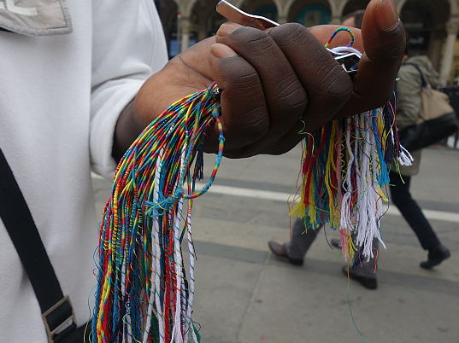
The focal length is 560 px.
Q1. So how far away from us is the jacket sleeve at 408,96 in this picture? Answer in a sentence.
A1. The depth of the jacket sleeve at 408,96 is 3.64 m.

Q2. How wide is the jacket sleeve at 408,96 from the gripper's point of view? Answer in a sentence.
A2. Edge to edge, the jacket sleeve at 408,96 spans 0.15 m.

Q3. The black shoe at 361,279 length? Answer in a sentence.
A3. Measured along its longest side, the black shoe at 361,279 is about 0.25 m.

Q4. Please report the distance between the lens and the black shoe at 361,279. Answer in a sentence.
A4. The depth of the black shoe at 361,279 is 3.60 m.

